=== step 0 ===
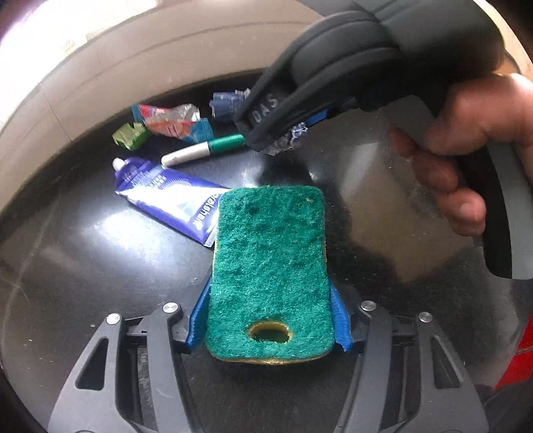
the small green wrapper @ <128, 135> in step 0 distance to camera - 205 mm
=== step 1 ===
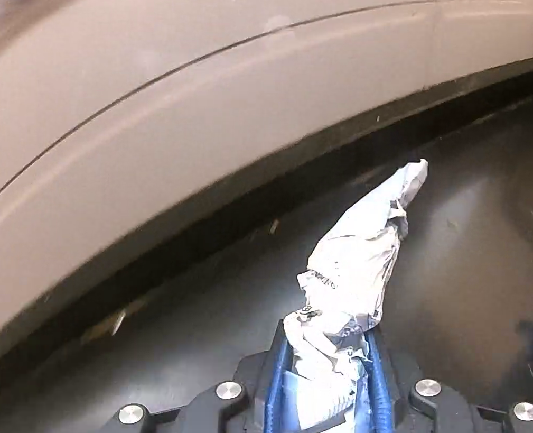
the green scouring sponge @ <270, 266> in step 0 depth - 100 mm
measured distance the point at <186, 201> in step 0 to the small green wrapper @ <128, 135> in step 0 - 154 mm
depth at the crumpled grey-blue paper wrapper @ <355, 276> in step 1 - 99 mm
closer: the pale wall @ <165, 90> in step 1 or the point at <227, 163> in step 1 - The pale wall @ <165, 90> in step 1
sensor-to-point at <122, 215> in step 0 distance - 164 mm
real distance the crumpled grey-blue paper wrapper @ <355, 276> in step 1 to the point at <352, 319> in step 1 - 14 mm
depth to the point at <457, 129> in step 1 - 217 mm
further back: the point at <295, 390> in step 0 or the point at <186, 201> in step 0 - The point at <186, 201> in step 0
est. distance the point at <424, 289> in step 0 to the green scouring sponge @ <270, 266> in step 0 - 128 mm
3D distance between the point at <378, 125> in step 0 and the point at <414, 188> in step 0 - 106 mm
